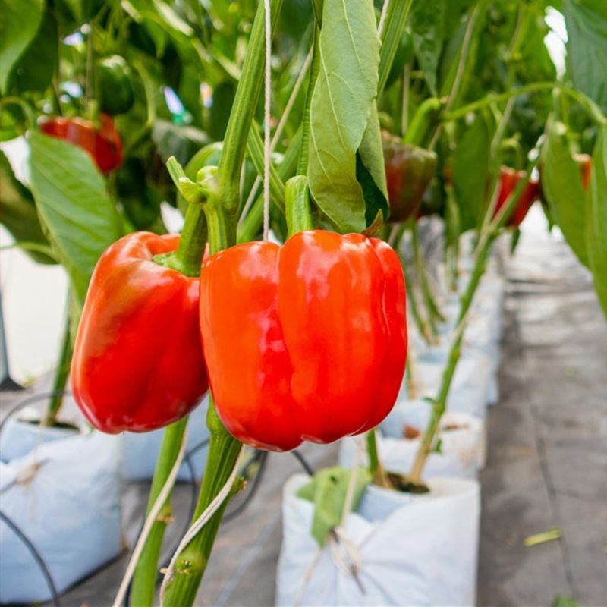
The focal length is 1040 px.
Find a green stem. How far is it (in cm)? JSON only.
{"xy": [460, 325], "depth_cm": 108.2}
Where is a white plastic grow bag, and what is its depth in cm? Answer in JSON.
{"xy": [404, 449], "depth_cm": 118.4}
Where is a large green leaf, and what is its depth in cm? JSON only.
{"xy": [71, 206], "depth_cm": 66.1}
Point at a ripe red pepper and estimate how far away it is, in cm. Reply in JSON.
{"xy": [303, 338], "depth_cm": 51.0}
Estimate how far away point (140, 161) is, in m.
1.096
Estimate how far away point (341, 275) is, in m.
0.509
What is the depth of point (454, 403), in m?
1.478
